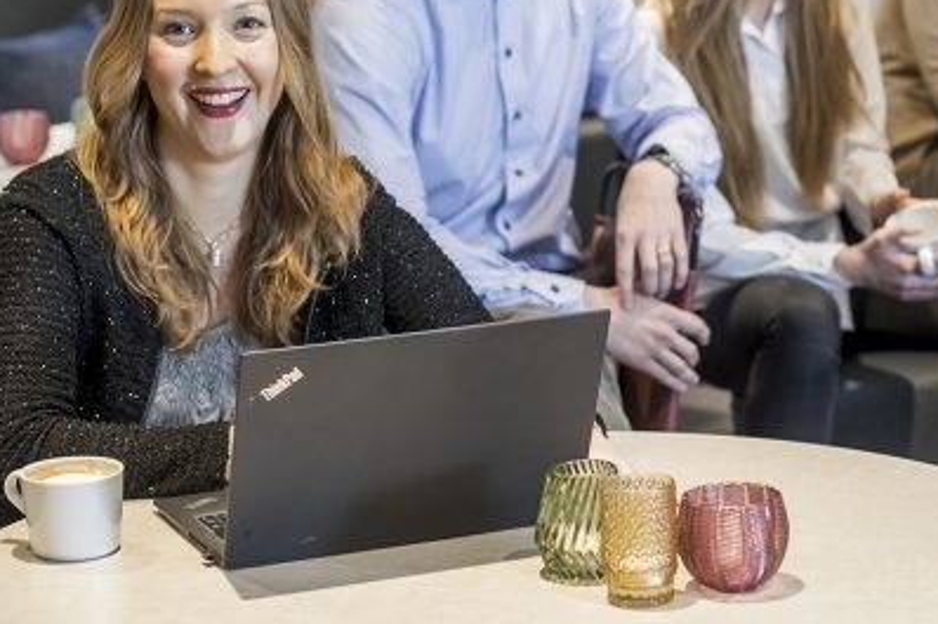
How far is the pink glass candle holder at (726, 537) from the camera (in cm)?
202.0
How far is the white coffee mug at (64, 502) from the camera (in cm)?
209.4
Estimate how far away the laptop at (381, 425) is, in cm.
209.2
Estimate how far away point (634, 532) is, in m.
2.008
